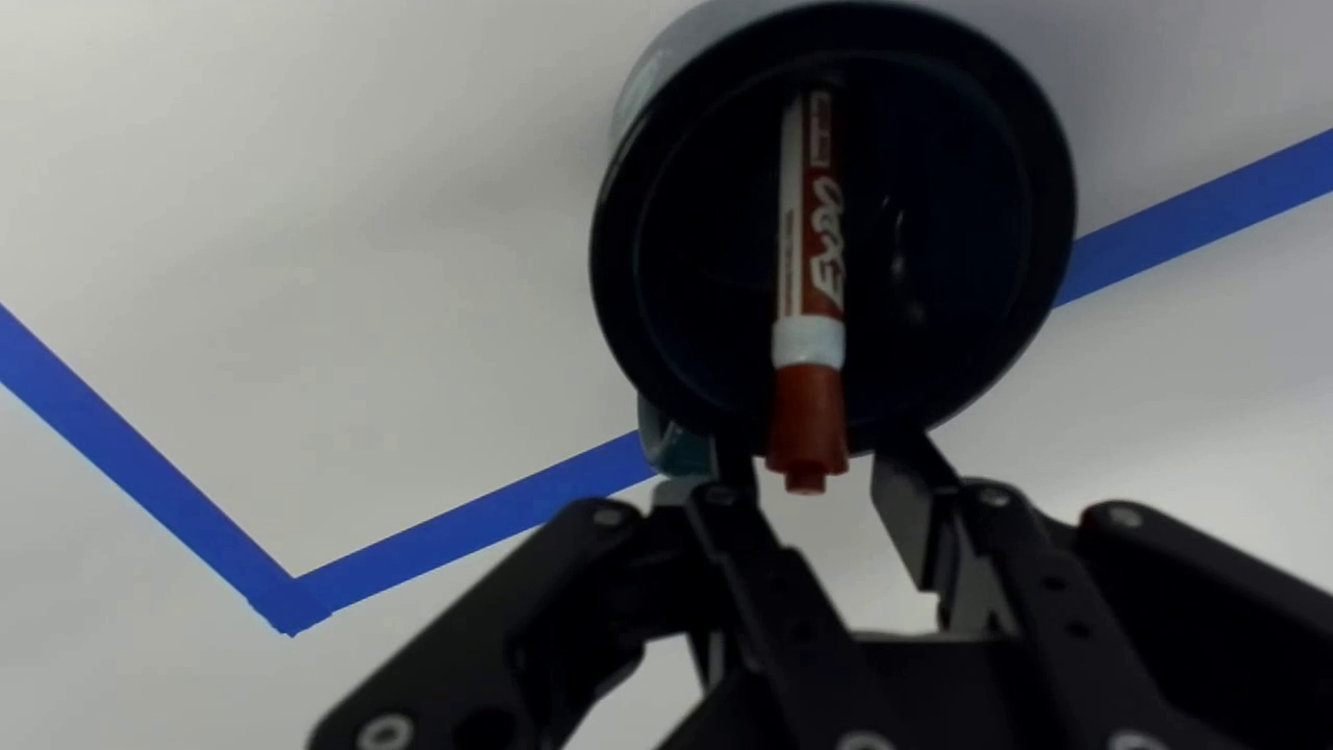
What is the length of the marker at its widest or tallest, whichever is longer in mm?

Estimated 102 millimetres.

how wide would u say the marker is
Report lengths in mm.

16 millimetres or so.

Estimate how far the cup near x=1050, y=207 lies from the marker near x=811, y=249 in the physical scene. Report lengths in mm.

They're about 52 millimetres apart.

